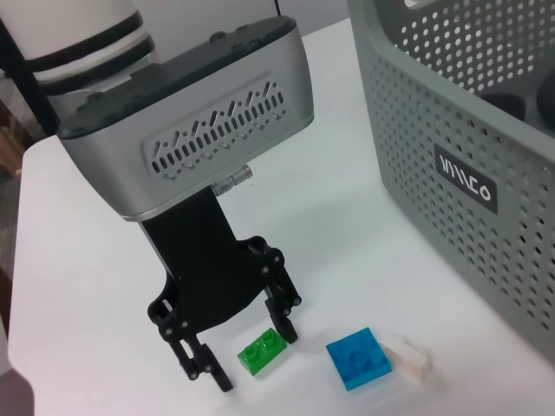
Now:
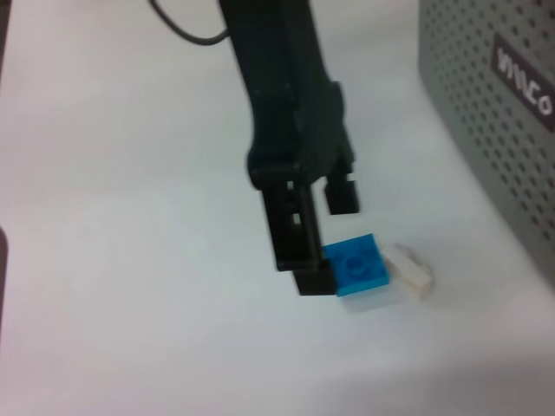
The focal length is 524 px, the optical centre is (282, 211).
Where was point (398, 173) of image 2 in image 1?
[382, 271]
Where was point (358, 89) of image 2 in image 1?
[334, 206]
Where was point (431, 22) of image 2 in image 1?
[384, 143]
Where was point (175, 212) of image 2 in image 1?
hidden
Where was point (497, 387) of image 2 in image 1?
out of view
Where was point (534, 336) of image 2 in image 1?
[530, 398]
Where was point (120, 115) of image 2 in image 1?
[125, 258]
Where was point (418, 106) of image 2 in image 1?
[388, 212]
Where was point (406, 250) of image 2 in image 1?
[401, 338]
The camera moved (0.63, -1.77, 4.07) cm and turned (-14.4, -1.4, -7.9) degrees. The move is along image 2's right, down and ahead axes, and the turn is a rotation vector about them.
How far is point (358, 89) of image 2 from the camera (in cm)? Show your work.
Match in image 1: (334, 206)
Lens distortion: small
Corrected for the turn = (334, 206) rotated by (14.4, 1.4, 7.9) degrees = (358, 80)
Shift in y = 80 − 89 = -9 px, too small to triangulate
Depth ≈ 41.4 cm
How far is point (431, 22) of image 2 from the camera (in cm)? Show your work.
Match in image 1: (384, 143)
Lens distortion: small
Corrected for the turn = (384, 143) rotated by (14.4, 1.4, 7.9) degrees = (423, 18)
Shift in x = 423 − 431 = -8 px, too small to triangulate
Depth ≈ 32.7 cm
